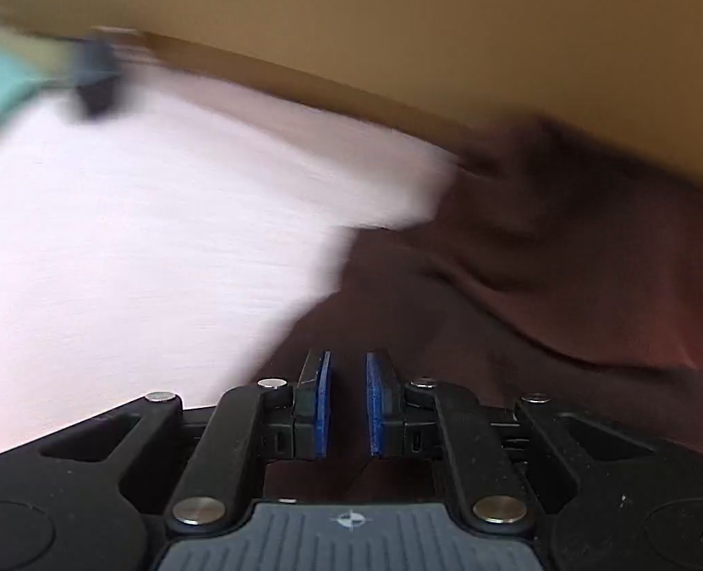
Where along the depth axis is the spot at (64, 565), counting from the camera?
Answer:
4.5 centimeters
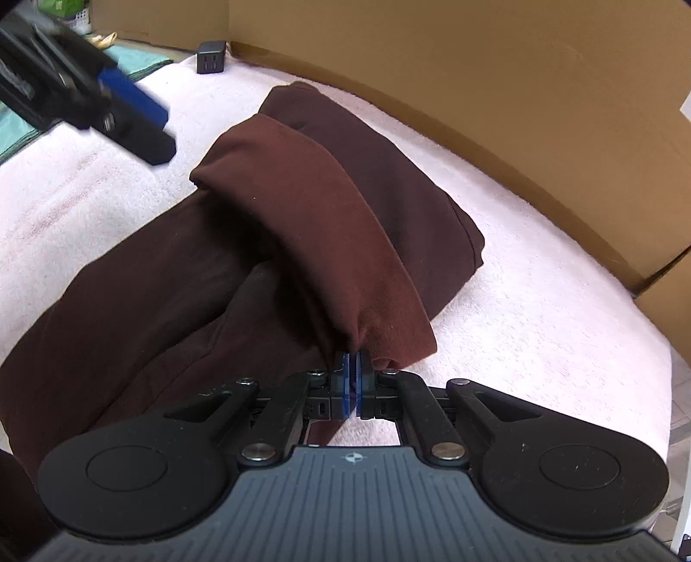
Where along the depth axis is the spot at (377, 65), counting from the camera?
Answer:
27.8 centimeters
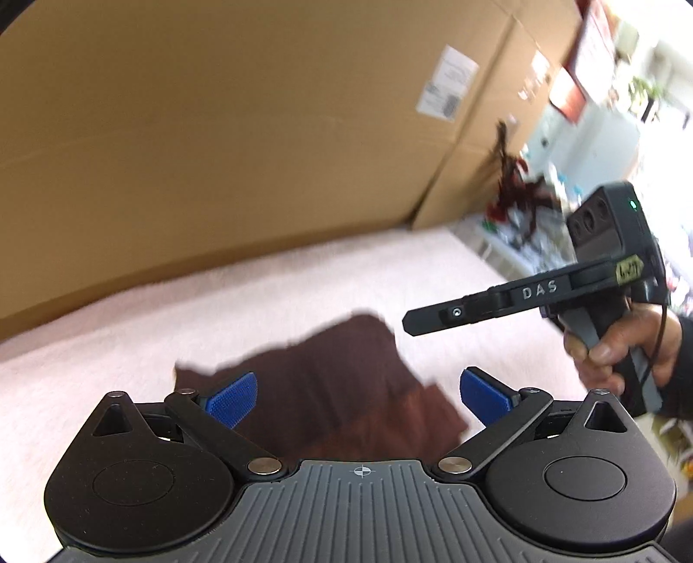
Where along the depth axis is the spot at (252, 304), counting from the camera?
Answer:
31.8 centimeters
